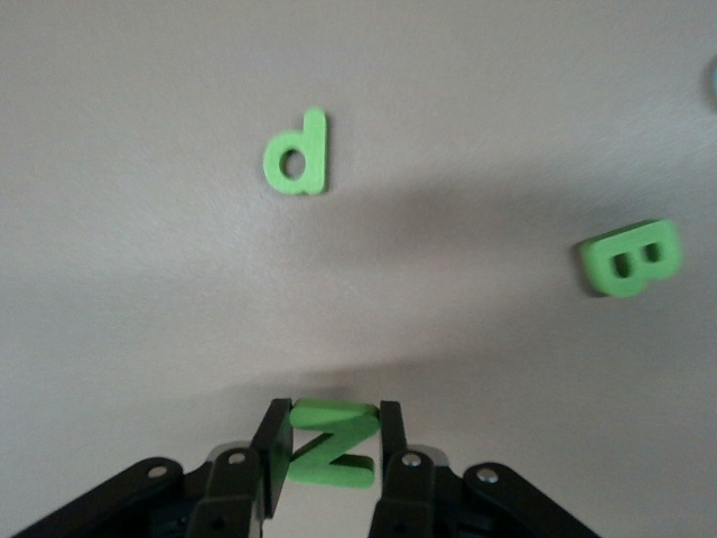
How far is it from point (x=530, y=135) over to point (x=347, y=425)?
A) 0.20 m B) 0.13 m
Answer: B)
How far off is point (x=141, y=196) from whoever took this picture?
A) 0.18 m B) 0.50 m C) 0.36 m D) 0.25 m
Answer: A)
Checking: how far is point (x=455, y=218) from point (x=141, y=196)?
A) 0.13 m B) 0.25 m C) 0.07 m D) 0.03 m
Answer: A)
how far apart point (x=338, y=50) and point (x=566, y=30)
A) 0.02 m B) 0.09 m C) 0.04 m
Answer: B)
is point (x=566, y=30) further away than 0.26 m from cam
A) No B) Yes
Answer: A)
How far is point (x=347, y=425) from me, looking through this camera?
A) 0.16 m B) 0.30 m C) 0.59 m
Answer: A)
